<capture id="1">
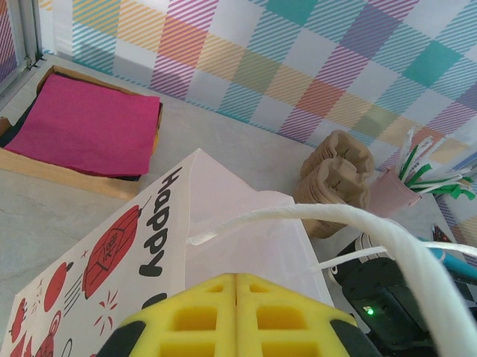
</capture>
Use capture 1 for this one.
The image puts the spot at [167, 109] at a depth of 663 mm.
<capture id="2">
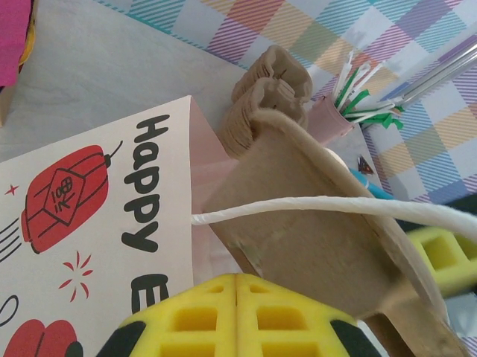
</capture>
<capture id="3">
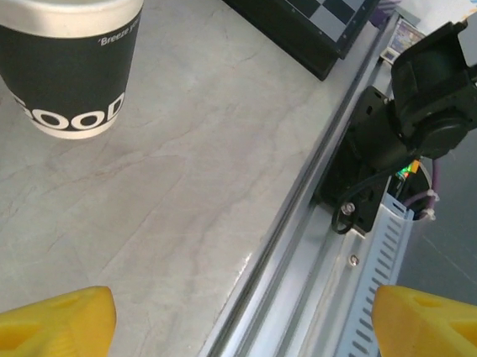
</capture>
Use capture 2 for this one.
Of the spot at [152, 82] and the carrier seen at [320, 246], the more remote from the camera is the spot at [152, 82].
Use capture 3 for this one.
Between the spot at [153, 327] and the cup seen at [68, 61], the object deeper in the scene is the spot at [153, 327].
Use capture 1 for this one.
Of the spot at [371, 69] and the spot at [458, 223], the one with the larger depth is the spot at [458, 223].
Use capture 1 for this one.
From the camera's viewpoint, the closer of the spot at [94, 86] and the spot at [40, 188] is the spot at [40, 188].
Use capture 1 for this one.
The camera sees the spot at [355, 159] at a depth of 616 mm.
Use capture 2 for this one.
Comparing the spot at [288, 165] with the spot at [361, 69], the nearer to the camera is the spot at [288, 165].
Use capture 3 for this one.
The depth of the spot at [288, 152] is 345 mm.
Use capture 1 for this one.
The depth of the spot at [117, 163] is 460 mm.
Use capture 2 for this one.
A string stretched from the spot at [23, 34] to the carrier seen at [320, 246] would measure 435 mm.
